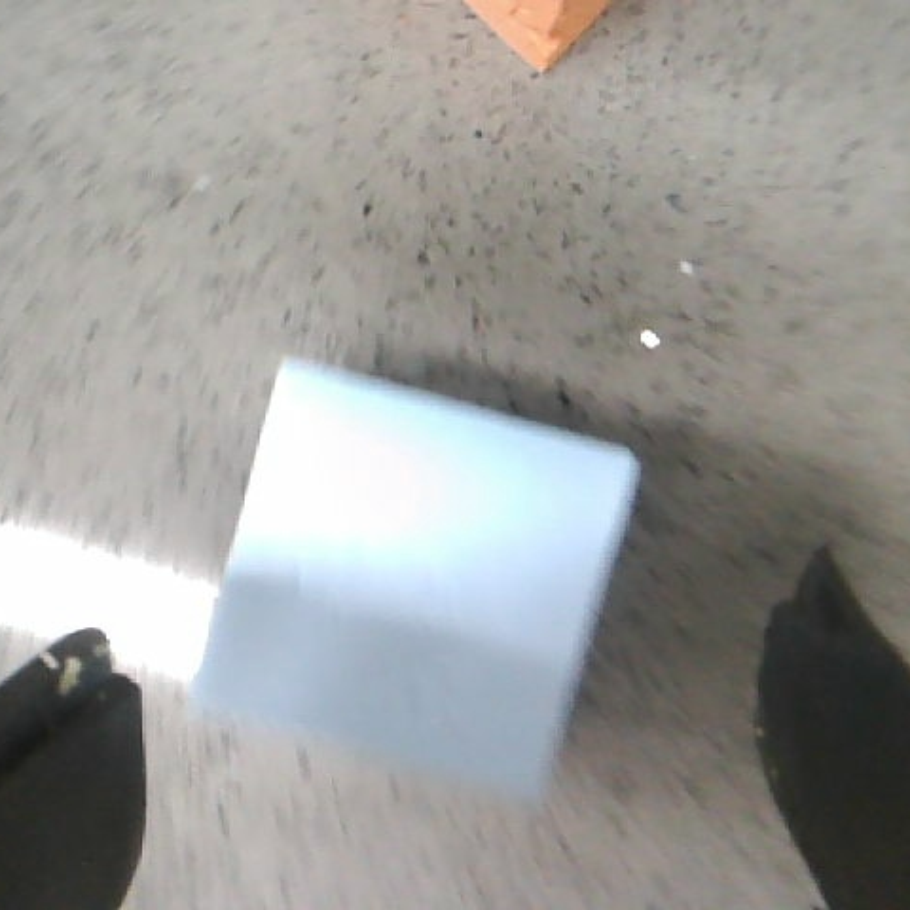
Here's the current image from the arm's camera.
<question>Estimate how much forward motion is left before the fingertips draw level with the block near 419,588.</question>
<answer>about 2.9 centimetres</answer>
